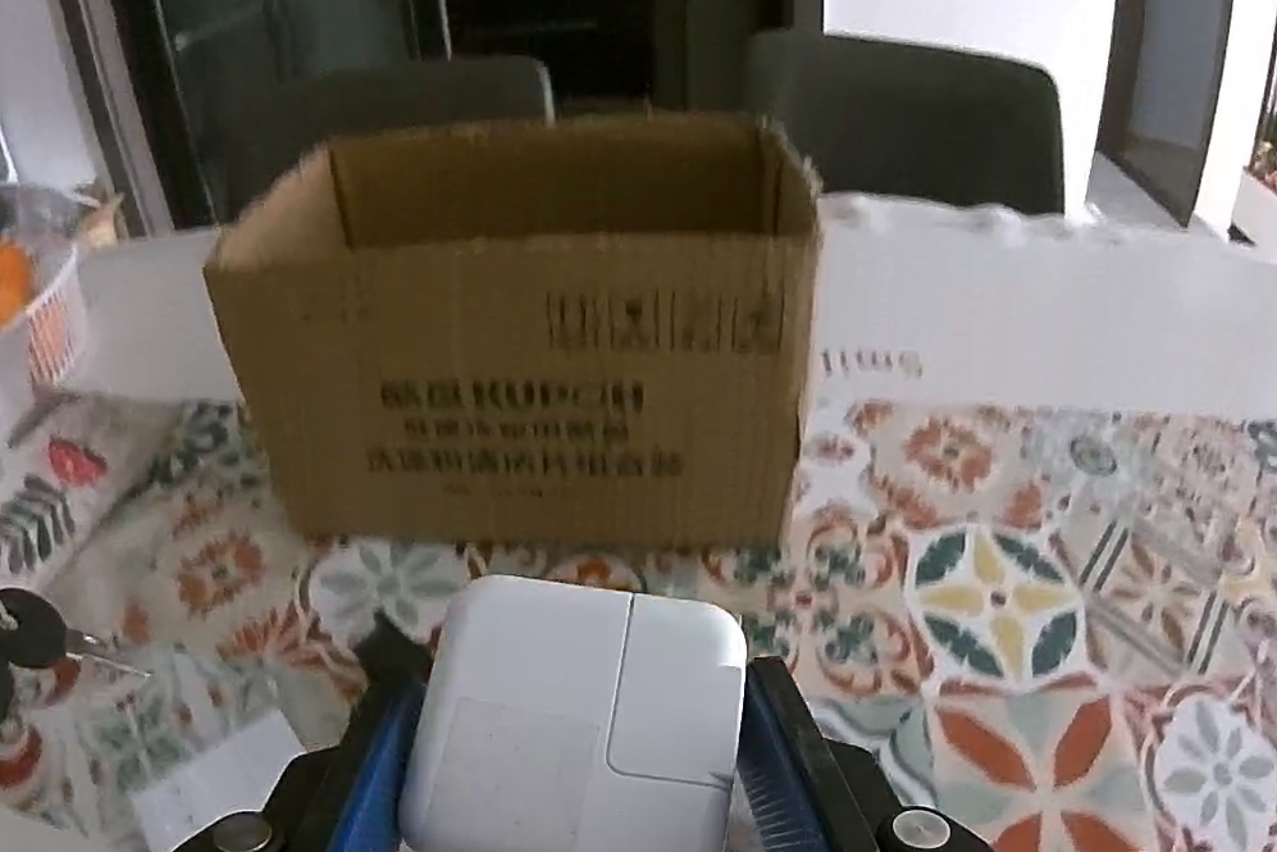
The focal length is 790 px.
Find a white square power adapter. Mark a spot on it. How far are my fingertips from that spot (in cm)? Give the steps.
Where the fingertips would meet: pixel (582, 695), depth: about 12.9 cm
White square power adapter: pixel (582, 719), depth: about 10.0 cm
Ahead = object depth - fingertip depth = 10.0 - 12.9 = -2.9 cm
Right of the fingertips: about 0.0 cm
Down from the fingertips: about -0.5 cm
Straight-line distance = sqrt(ahead^2 + right^2 + down^2) = sqrt((-2.9)^2 + 0.0^2 + (-0.5)^2) = 2.9 cm
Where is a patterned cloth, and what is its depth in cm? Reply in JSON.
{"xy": [1230, 650], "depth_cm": 26.8}
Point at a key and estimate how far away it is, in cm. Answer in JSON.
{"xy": [21, 622], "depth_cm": 13.3}
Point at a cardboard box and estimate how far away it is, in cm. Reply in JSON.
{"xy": [511, 332], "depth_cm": 27.6}
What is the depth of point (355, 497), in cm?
34.7
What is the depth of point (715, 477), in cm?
31.3
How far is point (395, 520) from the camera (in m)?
0.355
